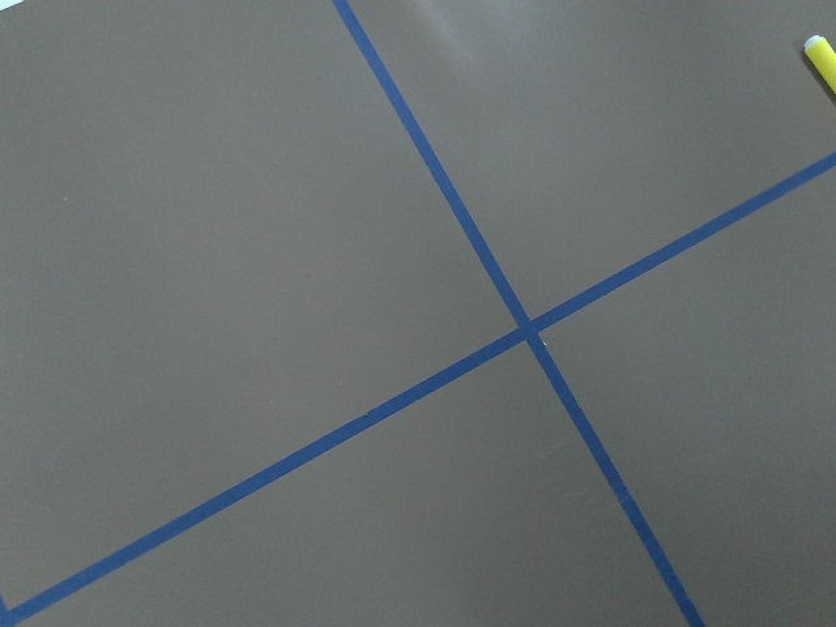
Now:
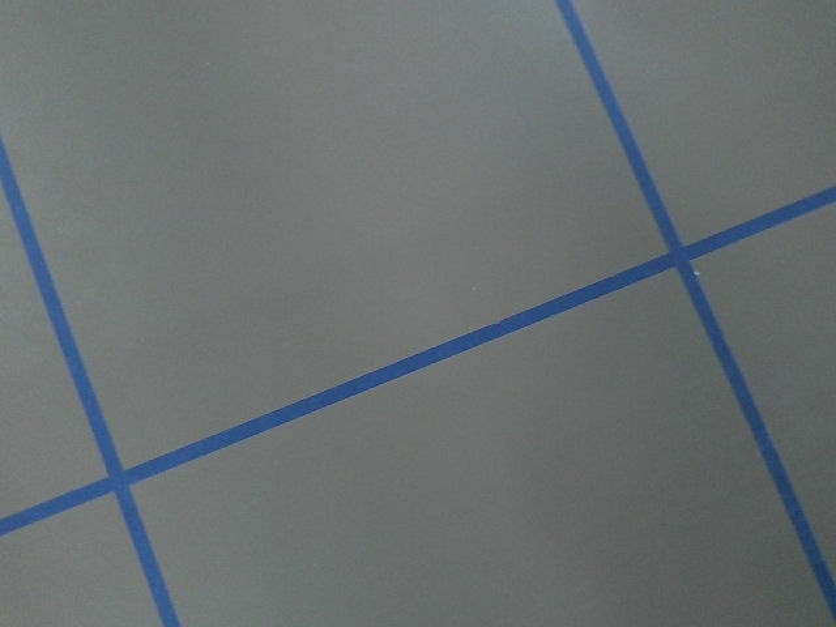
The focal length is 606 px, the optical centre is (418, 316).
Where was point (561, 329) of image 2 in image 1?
[425, 413]
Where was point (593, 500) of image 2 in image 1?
[473, 573]
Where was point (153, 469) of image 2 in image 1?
[36, 605]
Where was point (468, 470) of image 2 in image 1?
[351, 561]
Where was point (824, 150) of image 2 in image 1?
[647, 218]
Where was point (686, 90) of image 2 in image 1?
[517, 177]
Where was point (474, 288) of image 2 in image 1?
[340, 384]
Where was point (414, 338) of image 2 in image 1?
[286, 440]
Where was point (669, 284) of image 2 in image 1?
[521, 356]
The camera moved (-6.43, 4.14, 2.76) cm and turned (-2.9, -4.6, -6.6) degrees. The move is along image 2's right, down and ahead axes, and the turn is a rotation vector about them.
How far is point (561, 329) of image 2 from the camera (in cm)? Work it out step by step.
Match in image 1: (425, 413)
Lens distortion: small
Without the rotation = (425, 413) rotated by (2.9, 4.6, 6.6) degrees = (464, 385)
Disparity in x = 464 − 561 = -97 px
Pixels from centre = 464 − 418 = 46 px
Depth = (focal length × move right − pixels from centre × move ahead) ÷ disparity = (606 × (-6.43) − 46 × 2.76) ÷ (-97) = (-3896.58 − 126.96) ÷ (-97) = -4023.54 ÷ (-97) = 41.5 cm
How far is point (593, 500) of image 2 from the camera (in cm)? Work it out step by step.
Match in image 1: (473, 573)
Lens distortion: small
Without the rotation = (473, 573) rotated by (2.9, 4.6, 6.6) degrees = (493, 547)
Disparity in x = 493 − 593 = -100 px
Pixels from centre = 493 − 418 = 75 px
Depth = (focal length × move right − pixels from centre × move ahead) ÷ disparity = (606 × (-6.43) − 75 × 2.76) ÷ (-100) = (-3896.58 − 207) ÷ (-100) = -4103.58 ÷ (-100) = 41.0 cm
